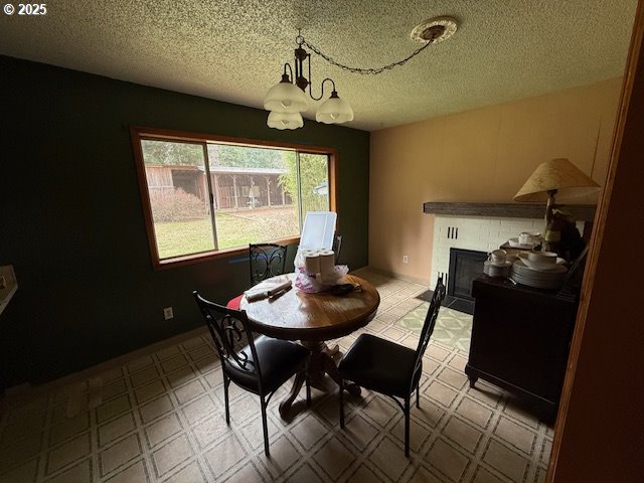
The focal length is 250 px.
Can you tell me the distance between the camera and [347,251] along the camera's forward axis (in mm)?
4086

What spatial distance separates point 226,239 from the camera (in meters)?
2.79

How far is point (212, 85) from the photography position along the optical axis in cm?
212

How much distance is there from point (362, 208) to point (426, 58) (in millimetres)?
2574

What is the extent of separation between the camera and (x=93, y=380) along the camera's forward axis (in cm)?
197

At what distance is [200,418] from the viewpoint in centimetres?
163

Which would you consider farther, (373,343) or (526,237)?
(526,237)

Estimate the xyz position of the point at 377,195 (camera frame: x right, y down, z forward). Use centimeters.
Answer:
(93, -76, 416)

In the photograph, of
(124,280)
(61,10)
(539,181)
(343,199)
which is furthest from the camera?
(343,199)

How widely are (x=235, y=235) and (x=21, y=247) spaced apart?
158 centimetres

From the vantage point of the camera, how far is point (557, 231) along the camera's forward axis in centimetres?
180

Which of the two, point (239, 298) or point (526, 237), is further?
point (526, 237)

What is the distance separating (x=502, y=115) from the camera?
2.80m

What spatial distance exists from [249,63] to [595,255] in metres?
2.12

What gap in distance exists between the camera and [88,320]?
199cm

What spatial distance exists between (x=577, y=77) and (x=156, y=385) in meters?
4.26

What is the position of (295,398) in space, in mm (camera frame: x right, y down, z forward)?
(-185, 1093, 1740)

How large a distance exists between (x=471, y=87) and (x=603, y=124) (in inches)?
49.2

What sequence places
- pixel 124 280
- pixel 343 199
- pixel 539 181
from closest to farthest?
pixel 539 181 < pixel 124 280 < pixel 343 199

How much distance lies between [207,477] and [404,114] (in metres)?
3.69

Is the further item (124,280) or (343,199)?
(343,199)

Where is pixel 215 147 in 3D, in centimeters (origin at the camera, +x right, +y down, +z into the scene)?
(-109, -97, 258)

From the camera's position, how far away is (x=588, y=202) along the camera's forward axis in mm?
2451
